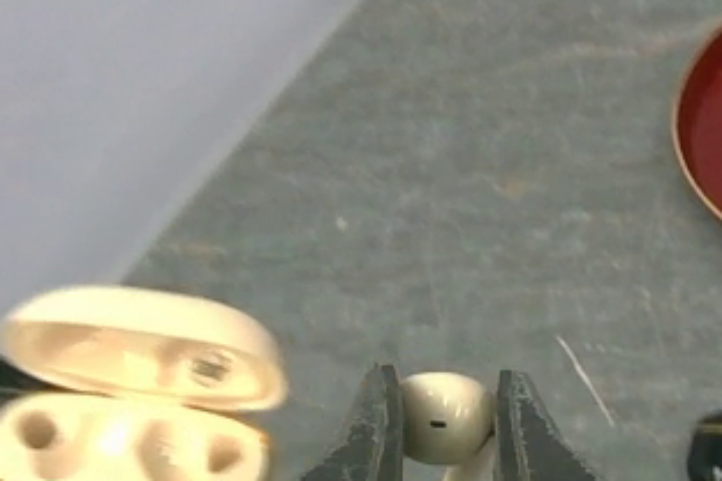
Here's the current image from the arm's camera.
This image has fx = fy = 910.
depth at the domed lid (millimetres): 165
true length of the domed lid (millimetres): 51
Euclidean distance the cream-white charging case @ (140, 449) to the cream-white earbud @ (450, 408) (millimetres): 61
